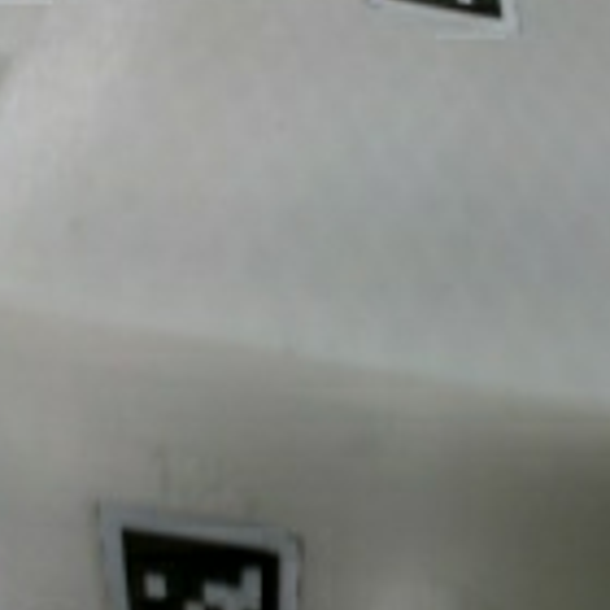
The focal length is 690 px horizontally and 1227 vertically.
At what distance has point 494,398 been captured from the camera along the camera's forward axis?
2.98 inches

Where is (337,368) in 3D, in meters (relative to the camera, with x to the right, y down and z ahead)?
(0.004, 0.004, 0.076)

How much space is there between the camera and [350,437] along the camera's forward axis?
0.261 feet

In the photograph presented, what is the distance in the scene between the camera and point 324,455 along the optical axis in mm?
81

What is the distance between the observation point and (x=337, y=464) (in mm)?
81

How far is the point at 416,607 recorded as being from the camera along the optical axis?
8.7 cm

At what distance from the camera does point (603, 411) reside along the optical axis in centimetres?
7.5

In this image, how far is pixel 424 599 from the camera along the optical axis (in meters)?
0.087

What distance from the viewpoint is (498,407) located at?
0.076 metres

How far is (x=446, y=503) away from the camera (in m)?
0.082
